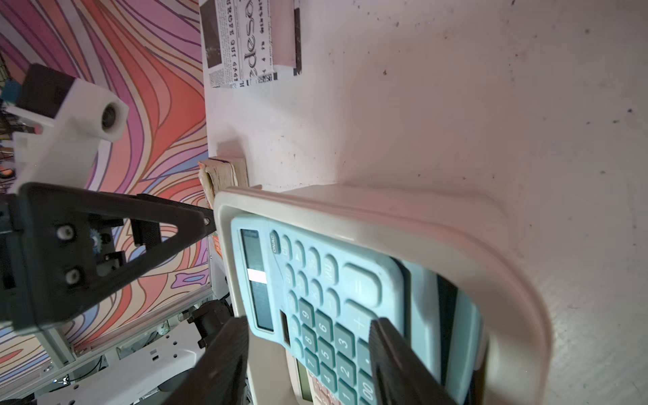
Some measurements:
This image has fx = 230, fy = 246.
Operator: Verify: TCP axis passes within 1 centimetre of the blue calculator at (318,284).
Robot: nope
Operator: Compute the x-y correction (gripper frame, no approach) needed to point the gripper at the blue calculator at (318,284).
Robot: right 0.2 cm, down 2.5 cm
